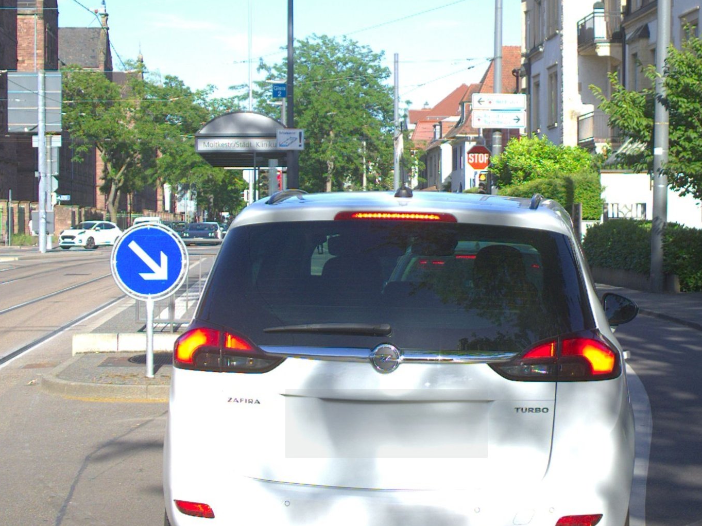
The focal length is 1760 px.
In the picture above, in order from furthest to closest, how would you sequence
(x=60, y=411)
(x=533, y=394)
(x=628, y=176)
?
(x=628, y=176) → (x=60, y=411) → (x=533, y=394)

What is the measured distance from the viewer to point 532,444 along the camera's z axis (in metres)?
6.25

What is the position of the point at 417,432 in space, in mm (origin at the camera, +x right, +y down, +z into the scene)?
(236, 597, 6285)

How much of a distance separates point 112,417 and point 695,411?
4.76m

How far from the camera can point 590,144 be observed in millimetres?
66766

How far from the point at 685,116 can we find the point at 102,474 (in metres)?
26.3

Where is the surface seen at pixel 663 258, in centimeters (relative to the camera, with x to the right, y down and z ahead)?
(637, -10, 3599)

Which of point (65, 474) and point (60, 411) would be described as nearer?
point (65, 474)

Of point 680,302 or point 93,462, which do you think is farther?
point 680,302

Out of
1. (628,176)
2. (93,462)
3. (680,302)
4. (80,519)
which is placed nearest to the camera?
(80,519)

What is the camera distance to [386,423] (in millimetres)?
6368

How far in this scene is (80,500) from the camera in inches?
376

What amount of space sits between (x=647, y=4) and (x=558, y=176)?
364 inches

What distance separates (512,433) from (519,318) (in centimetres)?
40

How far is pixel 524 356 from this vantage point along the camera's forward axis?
20.2ft

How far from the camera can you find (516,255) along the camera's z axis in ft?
21.0

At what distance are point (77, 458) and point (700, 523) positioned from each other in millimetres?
4077

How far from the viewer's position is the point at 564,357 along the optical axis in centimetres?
624

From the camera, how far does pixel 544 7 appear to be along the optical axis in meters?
75.4

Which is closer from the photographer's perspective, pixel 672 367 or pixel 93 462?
pixel 93 462

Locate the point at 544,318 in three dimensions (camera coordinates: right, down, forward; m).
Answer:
(0.69, 0.20, 6.27)

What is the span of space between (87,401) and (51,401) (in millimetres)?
293

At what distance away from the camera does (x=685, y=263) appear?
34.4m
